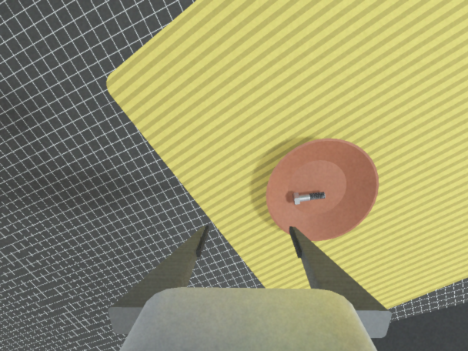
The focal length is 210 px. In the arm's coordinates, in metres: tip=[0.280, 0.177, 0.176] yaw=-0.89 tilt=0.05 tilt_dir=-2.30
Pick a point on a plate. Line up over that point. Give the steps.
Plate: pixel (329, 176)
Going straight down, the gripper lands at: (248, 175)
Error right in the picture ~ 0.110 m
Error up in the picture ~ 0.001 m
Picture right, in the arm's axes = (cos(yaw), sin(yaw)) = (cos(-0.89), sin(-0.89)) = (0.629, -0.777)
Picture up, in the arm's axes = (-sin(yaw), cos(yaw)) = (0.777, 0.629)
Move = error right * picture right + error up * picture up = 0.110 * (0.629, -0.777) + 0.001 * (0.777, 0.629) = (0.070, -0.085) m
New position = tip + move = (0.280, 0.177) + (0.070, -0.085) = (0.350, 0.092) m
Length of the move = sqrt(0.070**2 + (-0.085)**2) = 0.110 m
Lined up to begin with (within 0.02 m)? 0.110 >= 0.02, so no
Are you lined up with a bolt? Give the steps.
Bolt: pixel (307, 197)
Going straight down, the gripper lands at: (248, 175)
Error right in the picture ~ 0.079 m
Error up in the picture ~ -0.024 m
Picture right, in the arm's axes = (cos(yaw), sin(yaw)) = (cos(-0.89), sin(-0.89)) = (0.629, -0.777)
Picture up, in the arm's axes = (-sin(yaw), cos(yaw)) = (0.777, 0.629)
Move = error right * picture right + error up * picture up = 0.079 * (0.629, -0.777) + (-0.024) * (0.777, 0.629) = (0.031, -0.076) m
New position = tip + move = (0.280, 0.177) + (0.031, -0.076) = (0.311, 0.101) m
Length of the move = sqrt(0.031**2 + (-0.076)**2) = 0.082 m
Lined up (within 0.02 m)? 0.082 >= 0.02, so no
